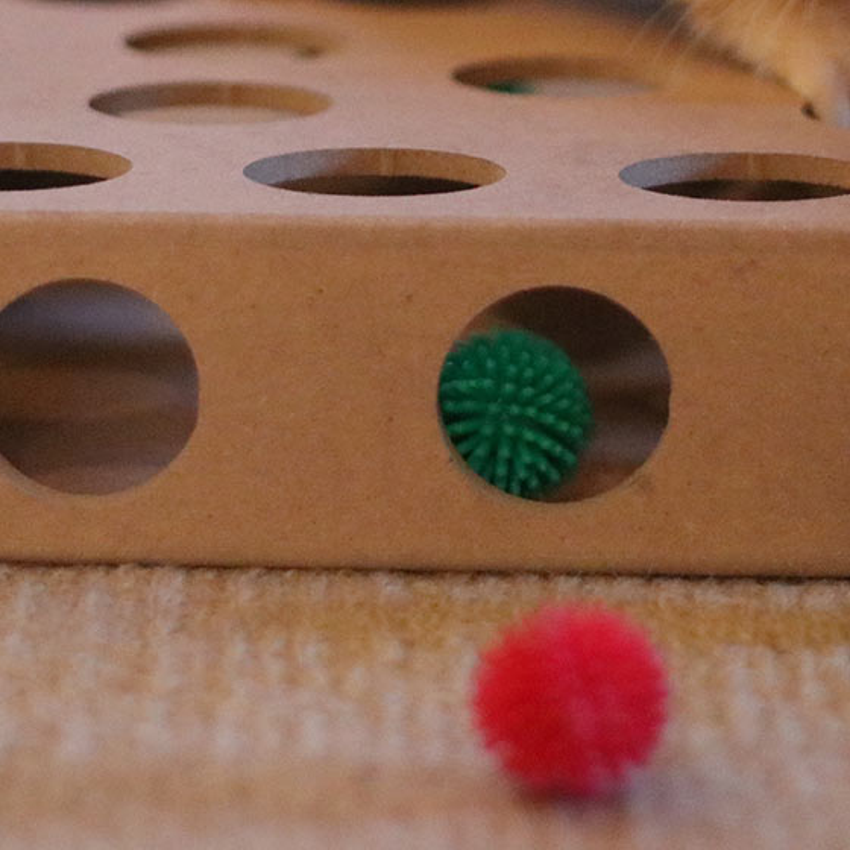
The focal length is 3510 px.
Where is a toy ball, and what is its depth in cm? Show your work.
Pixel: (571, 702)
Opposite edges: (495, 756), (648, 642)
Span in pixels = √((648 − 495)² + (756 − 642)²) = 191 px
True span ≈ 3.0 cm
Distance from the camera = focal length × true span ÷ span in pixels = 3510 × 3.0 ÷ 191 = 55.1 cm
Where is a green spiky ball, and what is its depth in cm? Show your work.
Pixel: (513, 410)
Opposite edges: (472, 334), (557, 484)
Span in pixels = √((557 − 472)² + (484 − 334)²) = 172 px
True span ≈ 3.3 cm
Distance from the camera = focal length × true span ÷ span in pixels = 3510 × 3.3 ÷ 172 = 67.3 cm
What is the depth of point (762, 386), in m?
0.63
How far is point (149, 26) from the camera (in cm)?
77.4
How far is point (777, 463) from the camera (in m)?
0.63
